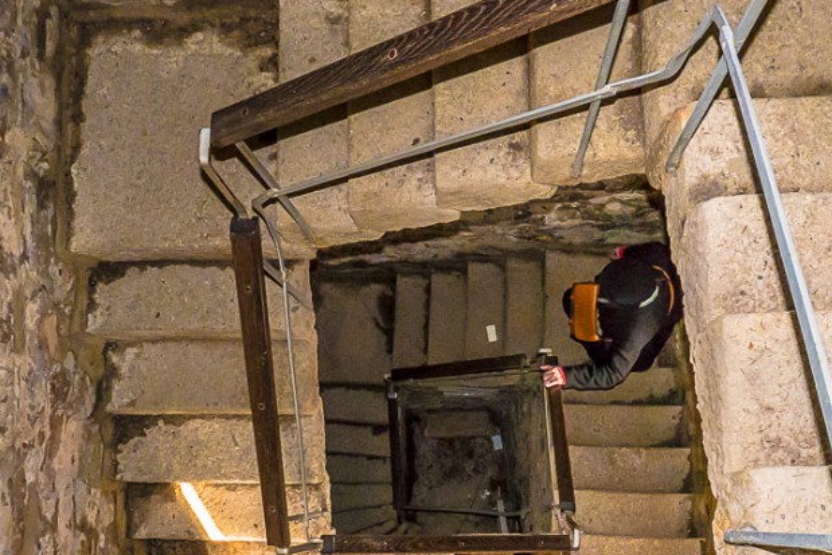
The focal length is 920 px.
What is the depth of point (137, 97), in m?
3.443
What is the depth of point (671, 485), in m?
4.893
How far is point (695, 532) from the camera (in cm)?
476.4
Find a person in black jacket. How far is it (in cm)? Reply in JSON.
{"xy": [621, 317], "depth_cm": 407.0}
